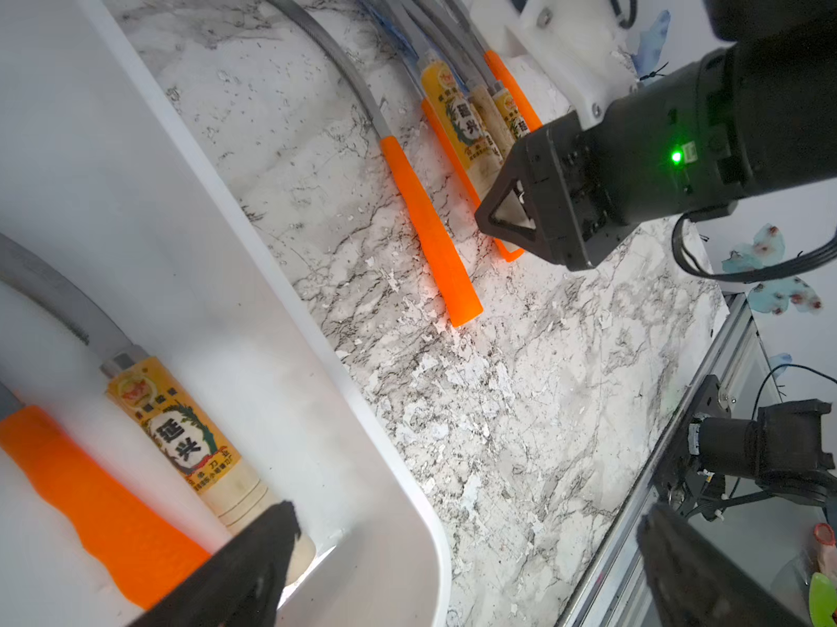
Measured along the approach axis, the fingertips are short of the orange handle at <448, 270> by 0.19 m.
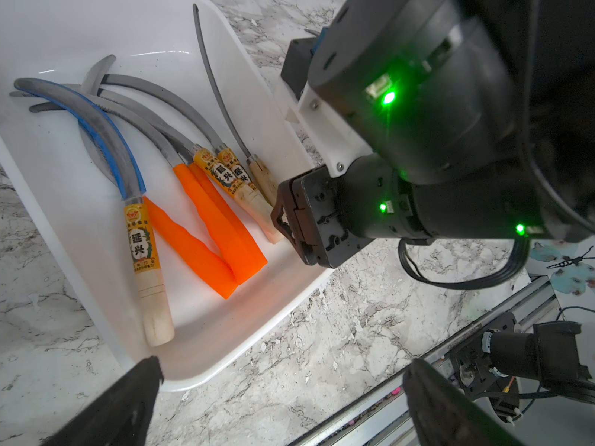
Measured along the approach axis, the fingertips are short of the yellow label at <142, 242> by 0.15 m.
